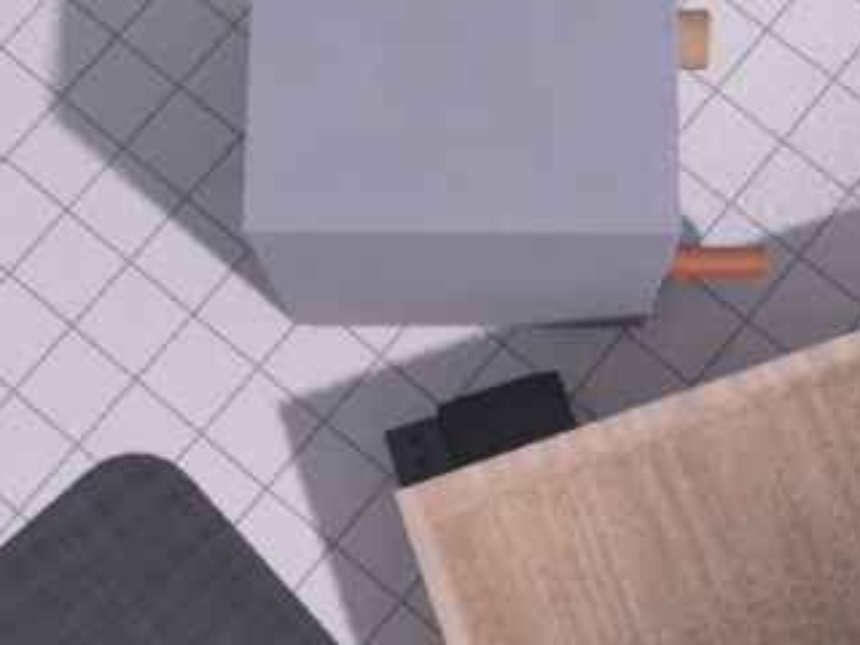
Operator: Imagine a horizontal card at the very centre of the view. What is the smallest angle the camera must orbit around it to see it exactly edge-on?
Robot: approximately 75°
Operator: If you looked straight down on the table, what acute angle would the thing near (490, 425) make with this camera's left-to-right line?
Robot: approximately 18°
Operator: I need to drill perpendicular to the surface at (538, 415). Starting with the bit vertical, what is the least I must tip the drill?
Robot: approximately 1°
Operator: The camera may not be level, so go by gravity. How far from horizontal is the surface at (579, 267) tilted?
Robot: approximately 90°
